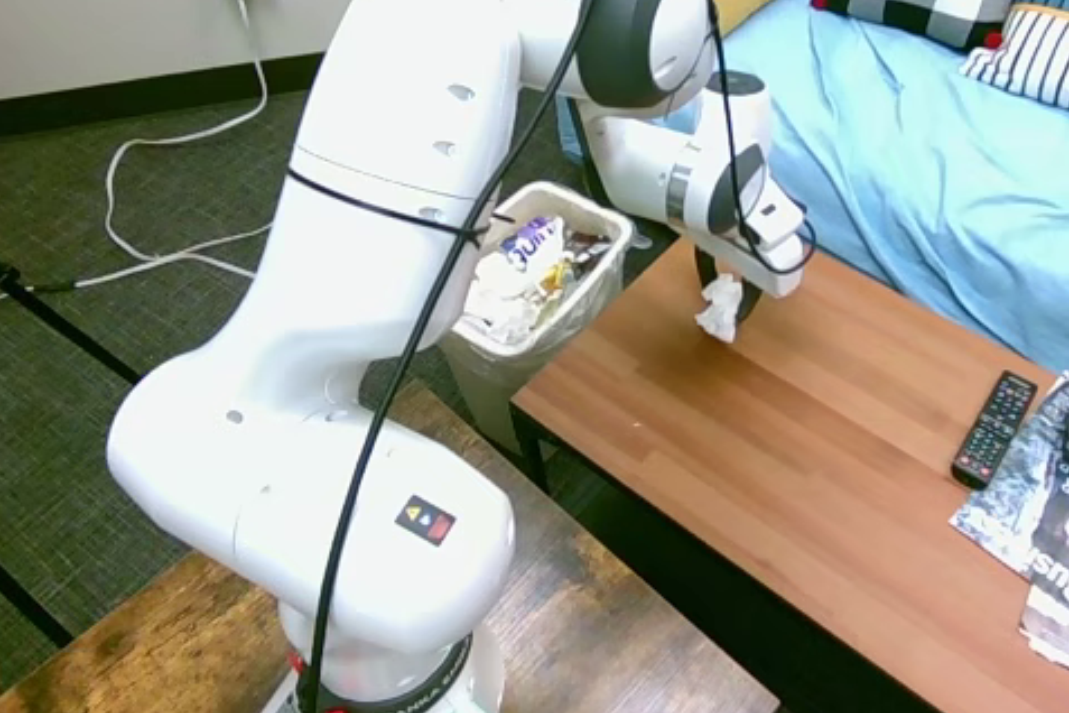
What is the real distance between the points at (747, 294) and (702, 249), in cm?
8.3
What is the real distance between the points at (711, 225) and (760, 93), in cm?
14.9
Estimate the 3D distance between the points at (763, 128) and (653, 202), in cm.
14.5
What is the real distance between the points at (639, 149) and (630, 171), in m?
0.025
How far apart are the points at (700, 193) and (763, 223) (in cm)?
13.4
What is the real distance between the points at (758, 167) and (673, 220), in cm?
10.3
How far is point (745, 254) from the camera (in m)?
1.040
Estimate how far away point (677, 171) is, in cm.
88.3
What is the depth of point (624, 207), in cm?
92.7
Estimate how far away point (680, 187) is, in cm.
88.2
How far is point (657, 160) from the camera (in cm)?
89.2
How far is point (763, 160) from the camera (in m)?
0.908
